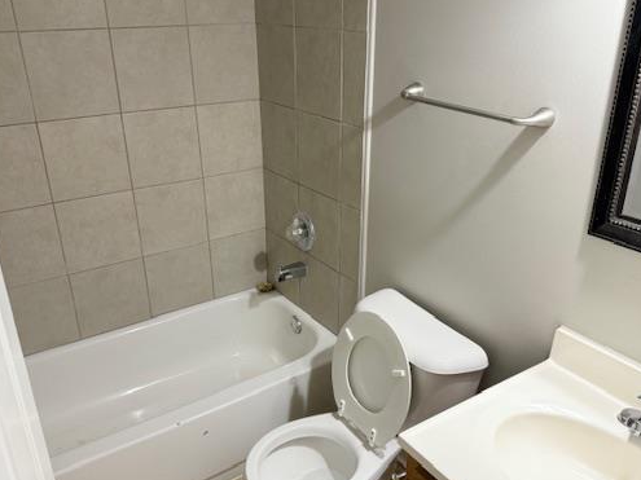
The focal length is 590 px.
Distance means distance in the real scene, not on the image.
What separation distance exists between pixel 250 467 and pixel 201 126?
1.35 m

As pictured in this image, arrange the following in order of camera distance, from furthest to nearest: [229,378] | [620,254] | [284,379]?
[229,378]
[284,379]
[620,254]

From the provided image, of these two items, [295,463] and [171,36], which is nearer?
[295,463]

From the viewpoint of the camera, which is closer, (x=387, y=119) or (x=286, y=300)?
(x=387, y=119)

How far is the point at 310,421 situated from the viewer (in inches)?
75.5

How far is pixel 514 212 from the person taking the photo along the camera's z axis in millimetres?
1504

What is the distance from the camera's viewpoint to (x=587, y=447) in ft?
4.23

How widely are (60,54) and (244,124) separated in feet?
2.44

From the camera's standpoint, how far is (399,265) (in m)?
1.95

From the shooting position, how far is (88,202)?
7.39 feet

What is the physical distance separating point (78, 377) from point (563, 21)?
2149mm

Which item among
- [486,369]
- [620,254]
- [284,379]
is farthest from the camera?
[284,379]

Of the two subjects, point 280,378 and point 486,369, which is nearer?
point 486,369

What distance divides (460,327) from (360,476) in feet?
1.73

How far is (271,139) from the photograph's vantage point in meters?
2.50

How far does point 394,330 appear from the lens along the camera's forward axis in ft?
5.63

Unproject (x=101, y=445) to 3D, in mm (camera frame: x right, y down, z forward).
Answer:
(-703, 662, 1884)

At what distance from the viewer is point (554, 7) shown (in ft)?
4.29

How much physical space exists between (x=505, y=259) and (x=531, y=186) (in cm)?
21

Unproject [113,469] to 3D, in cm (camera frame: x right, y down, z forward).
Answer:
(-67, 74, 189)

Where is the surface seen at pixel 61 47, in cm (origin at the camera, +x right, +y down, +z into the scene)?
(-88, -66, 204)

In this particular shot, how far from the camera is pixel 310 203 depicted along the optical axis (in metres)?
2.34

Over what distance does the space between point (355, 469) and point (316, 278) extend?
2.78ft
